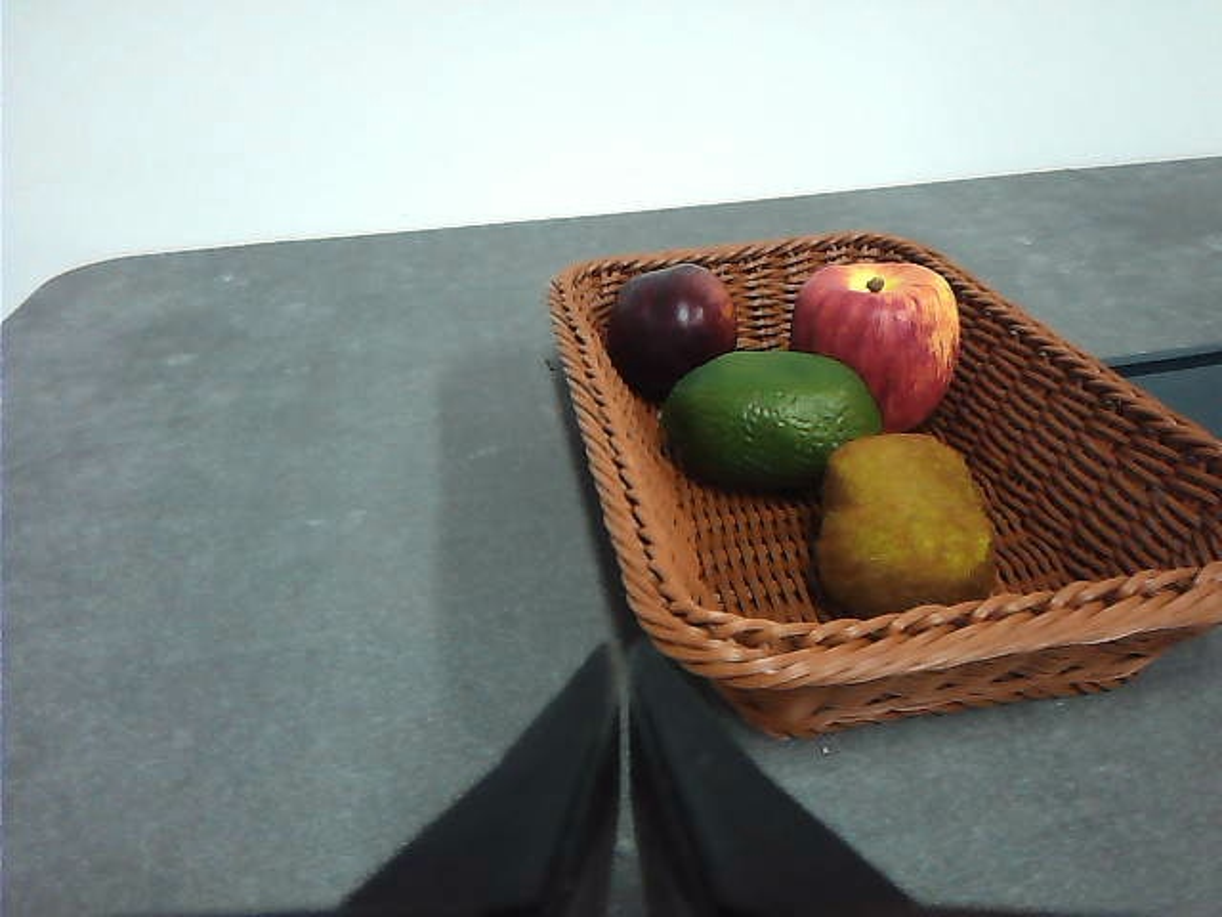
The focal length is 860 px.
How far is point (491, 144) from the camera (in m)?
0.667
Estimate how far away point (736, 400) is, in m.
0.322
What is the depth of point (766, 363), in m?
0.333
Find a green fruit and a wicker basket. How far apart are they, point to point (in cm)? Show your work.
Green fruit: at (757, 419), depth ≈ 31.8 cm
Wicker basket: at (1100, 486), depth ≈ 30.4 cm
Difference in the image plane ≈ 12.0 cm
Depth difference = 31.8 - 30.4 = 1.4 cm
Distance = √(difference in the image plane² + depth difference²) = √(12.0² + 1.4²) = 12.1 cm
